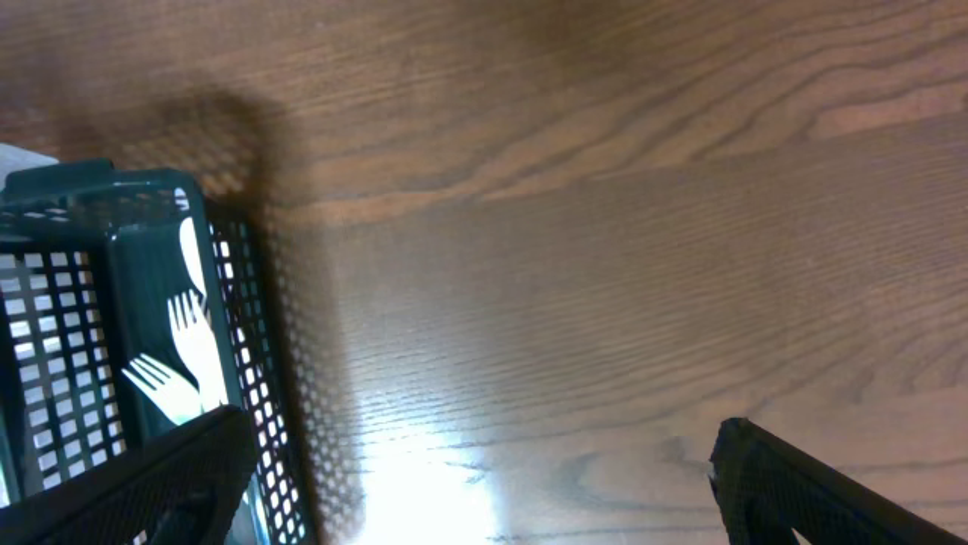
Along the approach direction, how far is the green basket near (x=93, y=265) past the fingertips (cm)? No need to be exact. 21 cm
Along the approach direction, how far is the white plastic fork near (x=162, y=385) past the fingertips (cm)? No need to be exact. 18 cm
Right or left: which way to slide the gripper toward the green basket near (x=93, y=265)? Left
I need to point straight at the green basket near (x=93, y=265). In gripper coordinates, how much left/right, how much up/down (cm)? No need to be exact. Left by 25 cm and down by 6 cm
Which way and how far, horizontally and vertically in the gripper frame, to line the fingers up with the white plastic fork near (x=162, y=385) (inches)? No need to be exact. Left by 8 in and down by 5 in
